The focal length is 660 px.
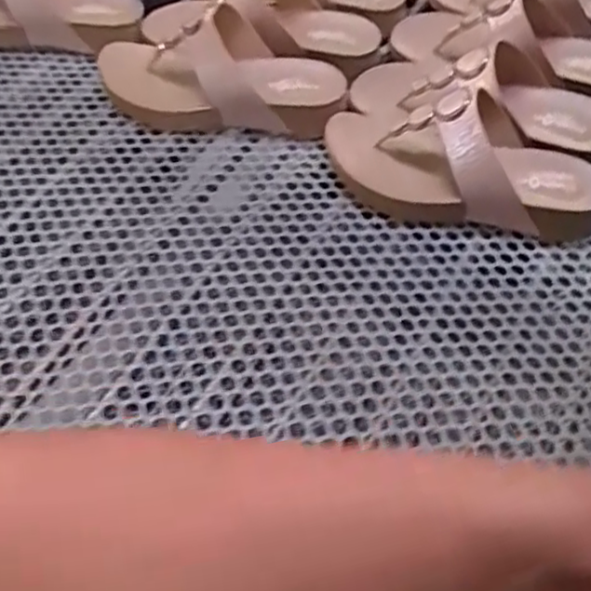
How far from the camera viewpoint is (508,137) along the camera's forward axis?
55.6 cm

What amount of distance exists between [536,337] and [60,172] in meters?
0.419

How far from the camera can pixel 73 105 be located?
629mm

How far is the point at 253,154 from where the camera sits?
0.598 meters

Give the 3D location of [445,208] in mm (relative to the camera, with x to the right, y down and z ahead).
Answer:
(123, -71, 541)

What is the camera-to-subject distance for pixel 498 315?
50.6 cm

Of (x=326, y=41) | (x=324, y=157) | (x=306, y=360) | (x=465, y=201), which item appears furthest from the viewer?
(x=326, y=41)

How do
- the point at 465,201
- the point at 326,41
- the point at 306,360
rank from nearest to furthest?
1. the point at 306,360
2. the point at 465,201
3. the point at 326,41

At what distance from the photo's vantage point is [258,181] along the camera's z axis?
0.580m

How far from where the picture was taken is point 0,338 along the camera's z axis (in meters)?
0.486

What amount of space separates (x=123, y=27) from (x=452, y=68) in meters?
0.330

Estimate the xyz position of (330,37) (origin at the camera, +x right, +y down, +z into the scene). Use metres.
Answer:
(0.035, -0.256, 0.655)

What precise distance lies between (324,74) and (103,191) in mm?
218

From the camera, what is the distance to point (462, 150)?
1.709ft

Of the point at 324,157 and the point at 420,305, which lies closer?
the point at 420,305

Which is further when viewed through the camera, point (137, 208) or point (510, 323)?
point (137, 208)

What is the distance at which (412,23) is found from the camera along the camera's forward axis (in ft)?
2.240

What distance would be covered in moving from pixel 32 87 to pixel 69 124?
0.229 feet

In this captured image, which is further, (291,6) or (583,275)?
(291,6)

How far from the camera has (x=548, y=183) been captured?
0.542m

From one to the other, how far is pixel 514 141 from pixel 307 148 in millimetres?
180

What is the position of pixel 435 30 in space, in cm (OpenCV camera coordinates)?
(14.1, -26.8, 66.5)

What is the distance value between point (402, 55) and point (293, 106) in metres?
0.150
